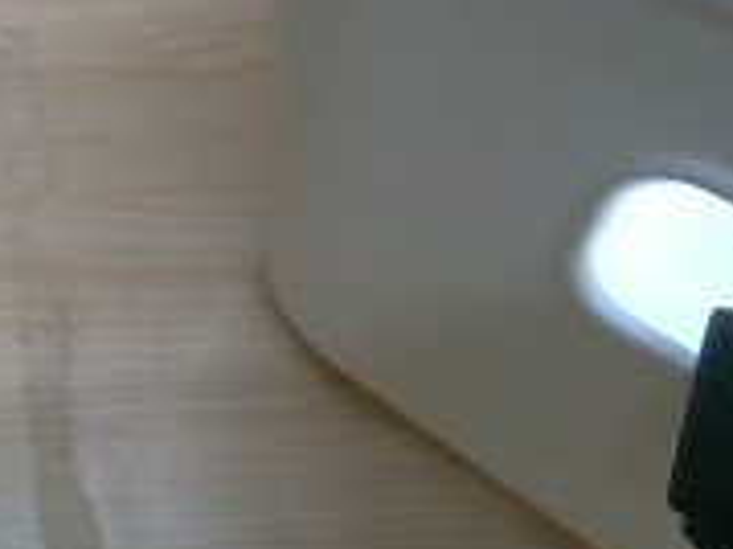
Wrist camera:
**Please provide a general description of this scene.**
The photo is a blurry close-up of a smooth grey object beside a pale surface with visible wood grain. A very bright area appears in the grey object towards the right. Part of a black object, probably the gripper, is visible at the lower right edge.

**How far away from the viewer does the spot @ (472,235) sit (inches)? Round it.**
5 inches

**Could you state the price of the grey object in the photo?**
The price of the grey object cannot be determined from the photo.

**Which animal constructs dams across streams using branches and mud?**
The beaver constructs dams using branches and mud.

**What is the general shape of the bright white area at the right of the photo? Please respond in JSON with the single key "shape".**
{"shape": "rounded oblong"}

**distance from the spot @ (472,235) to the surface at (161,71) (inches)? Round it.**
4 inches

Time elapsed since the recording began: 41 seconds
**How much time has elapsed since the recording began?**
41 seconds

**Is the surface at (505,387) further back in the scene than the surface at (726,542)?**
Yes

